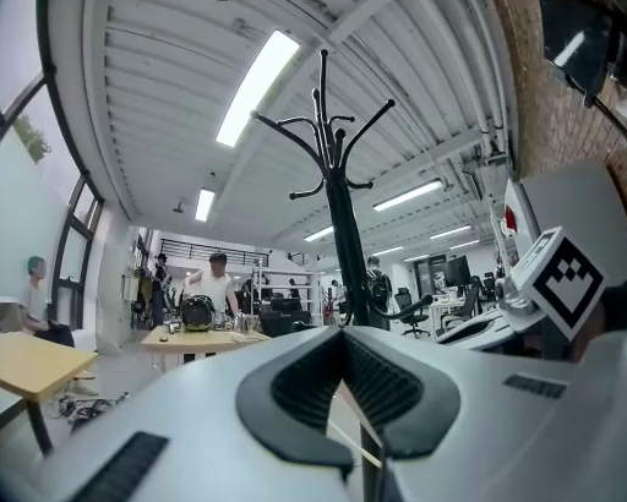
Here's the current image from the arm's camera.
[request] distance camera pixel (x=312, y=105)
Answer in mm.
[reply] About 1589 mm
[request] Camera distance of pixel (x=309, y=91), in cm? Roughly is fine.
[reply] About 143 cm
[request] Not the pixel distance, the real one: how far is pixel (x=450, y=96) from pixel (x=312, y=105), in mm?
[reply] About 1494 mm
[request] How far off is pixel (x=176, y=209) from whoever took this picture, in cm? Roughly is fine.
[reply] About 290 cm
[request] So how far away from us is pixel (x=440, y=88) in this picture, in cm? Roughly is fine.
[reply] About 121 cm
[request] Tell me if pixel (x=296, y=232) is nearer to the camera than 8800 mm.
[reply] Yes
